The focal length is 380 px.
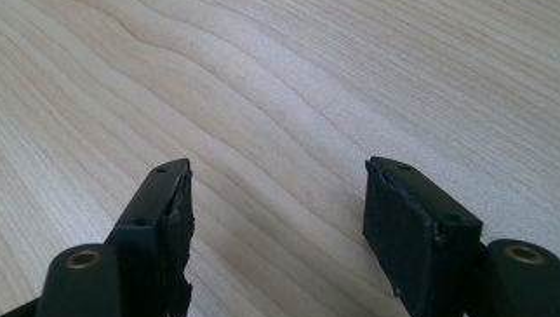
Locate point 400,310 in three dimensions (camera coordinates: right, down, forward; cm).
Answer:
(3.3, 4.2, 10.6)

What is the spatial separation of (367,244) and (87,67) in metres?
0.12

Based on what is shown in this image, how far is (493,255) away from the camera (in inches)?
2.60

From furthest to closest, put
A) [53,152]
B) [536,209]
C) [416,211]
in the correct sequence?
[53,152]
[536,209]
[416,211]

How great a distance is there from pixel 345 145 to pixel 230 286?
0.06 meters

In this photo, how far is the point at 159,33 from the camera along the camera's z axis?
0.15 meters

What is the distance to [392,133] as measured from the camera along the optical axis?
0.408ft

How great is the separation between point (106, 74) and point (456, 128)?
12.7cm

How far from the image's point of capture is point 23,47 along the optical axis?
0.15m

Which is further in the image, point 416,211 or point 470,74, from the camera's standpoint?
point 470,74

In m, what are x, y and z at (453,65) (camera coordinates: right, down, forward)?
(0.057, -0.031, 0.131)

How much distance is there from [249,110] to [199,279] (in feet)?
0.19

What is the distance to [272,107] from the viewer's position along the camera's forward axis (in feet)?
0.43

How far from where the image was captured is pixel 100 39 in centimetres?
15.1

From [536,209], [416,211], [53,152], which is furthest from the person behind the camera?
[53,152]

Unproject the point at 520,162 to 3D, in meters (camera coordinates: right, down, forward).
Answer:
(0.071, 0.001, 0.117)

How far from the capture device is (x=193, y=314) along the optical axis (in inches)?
4.33

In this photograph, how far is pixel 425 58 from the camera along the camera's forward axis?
0.435 feet

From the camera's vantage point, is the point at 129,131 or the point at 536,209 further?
the point at 129,131

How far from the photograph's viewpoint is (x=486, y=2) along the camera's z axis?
13.8 cm

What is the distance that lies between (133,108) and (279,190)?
0.06m

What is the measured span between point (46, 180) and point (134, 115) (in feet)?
0.13

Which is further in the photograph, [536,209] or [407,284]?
[536,209]
